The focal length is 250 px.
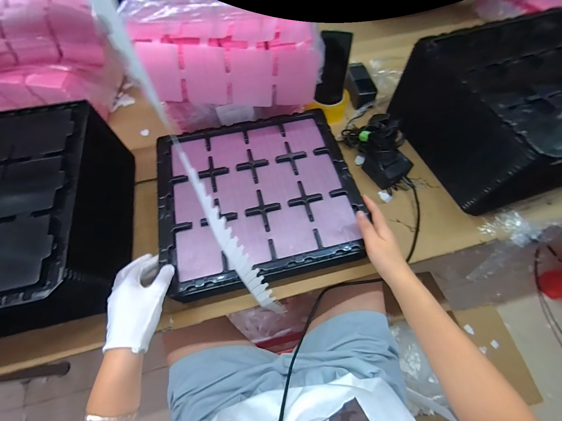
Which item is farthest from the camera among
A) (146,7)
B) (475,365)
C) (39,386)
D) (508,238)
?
(39,386)

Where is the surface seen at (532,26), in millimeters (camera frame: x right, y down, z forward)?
(593, -435, 590)

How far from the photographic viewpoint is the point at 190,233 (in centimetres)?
44.5

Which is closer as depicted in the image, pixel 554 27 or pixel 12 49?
pixel 12 49

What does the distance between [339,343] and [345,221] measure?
24.9cm

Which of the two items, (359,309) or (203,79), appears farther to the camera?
(359,309)

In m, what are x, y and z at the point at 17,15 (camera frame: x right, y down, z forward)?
(-0.554, -0.411, 0.527)

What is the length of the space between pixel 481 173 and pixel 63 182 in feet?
2.369

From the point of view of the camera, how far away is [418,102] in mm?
574

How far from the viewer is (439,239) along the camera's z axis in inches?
19.38

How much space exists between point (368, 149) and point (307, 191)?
0.188 m

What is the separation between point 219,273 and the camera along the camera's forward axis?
0.406m

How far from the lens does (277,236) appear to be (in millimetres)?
441

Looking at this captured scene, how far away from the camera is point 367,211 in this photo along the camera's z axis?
0.451 m

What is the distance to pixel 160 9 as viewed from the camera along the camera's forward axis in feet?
1.474

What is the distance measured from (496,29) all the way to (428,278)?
0.712 m

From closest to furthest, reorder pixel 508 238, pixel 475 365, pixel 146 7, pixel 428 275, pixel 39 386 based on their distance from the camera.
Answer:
1. pixel 475 365
2. pixel 146 7
3. pixel 508 238
4. pixel 428 275
5. pixel 39 386

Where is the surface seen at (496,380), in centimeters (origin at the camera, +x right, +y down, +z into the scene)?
(26.0, 20.6, 30.2)

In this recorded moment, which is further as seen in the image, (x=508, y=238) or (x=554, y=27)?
(x=554, y=27)

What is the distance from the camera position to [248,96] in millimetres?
478

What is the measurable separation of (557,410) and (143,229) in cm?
169.0

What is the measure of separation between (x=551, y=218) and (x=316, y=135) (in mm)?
506

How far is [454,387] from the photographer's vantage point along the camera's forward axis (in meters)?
0.331
